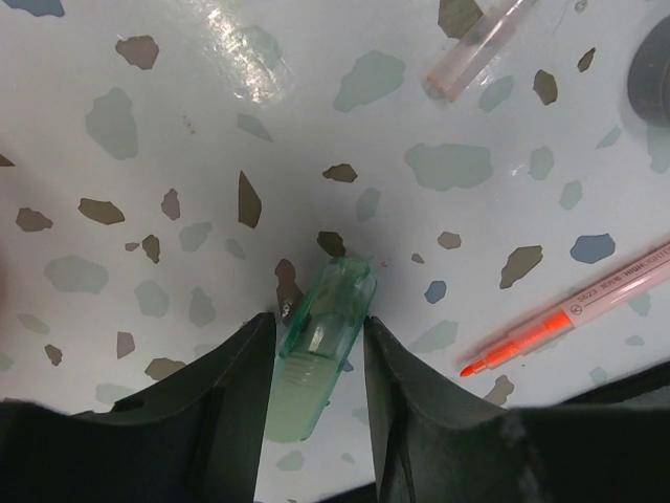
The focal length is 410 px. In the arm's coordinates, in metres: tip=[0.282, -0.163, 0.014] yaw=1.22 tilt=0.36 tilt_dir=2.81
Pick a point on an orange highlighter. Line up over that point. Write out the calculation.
Orange highlighter: pixel (650, 271)
Going straight down, the gripper lands at: (319, 322)
Error right in the picture ≈ 0.115 m
Error up in the picture ≈ 0.022 m
Picture right, in the arm's axes = (cos(yaw), sin(yaw)) = (cos(1.22), sin(1.22)) = (0.344, 0.939)
Picture up, in the arm's axes = (-sin(yaw), cos(yaw)) = (-0.939, 0.344)
Move = error right × picture right + error up × picture up = 0.115 × (0.344, 0.939) + 0.022 × (-0.939, 0.344) = (0.019, 0.116) m
New position = tip + move = (0.282, -0.163) + (0.019, 0.116) = (0.301, -0.047) m
Distance to move = √(0.019² + 0.116²) = 0.118 m
Lined up already (within 0.02 m)? 0.118 ≥ 0.02, so no
